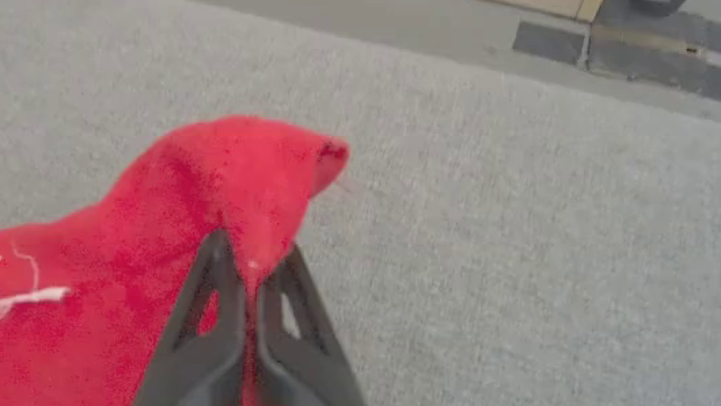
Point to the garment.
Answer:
(249, 171)

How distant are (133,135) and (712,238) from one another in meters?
0.216

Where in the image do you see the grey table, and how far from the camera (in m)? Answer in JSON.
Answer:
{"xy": [712, 352], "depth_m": 0.236}

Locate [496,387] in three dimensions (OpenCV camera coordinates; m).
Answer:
(0.041, 0.057, 0.220)

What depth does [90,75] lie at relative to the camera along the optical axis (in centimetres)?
28.0

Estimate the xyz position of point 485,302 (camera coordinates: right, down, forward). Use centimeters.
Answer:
(4.0, 3.3, 23.6)

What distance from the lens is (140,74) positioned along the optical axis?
28.5cm

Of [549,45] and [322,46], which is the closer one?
[322,46]

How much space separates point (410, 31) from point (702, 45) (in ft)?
1.010

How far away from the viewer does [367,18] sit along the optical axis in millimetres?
815

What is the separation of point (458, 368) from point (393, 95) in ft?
0.395

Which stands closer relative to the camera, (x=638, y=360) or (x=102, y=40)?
(x=638, y=360)

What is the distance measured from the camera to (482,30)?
807 millimetres

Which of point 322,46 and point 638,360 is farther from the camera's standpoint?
point 322,46

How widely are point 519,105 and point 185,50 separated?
146mm

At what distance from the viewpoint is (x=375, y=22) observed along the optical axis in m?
0.812

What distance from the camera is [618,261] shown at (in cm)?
25.2

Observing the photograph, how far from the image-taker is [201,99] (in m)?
0.276

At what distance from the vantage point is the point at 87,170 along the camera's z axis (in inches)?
9.82
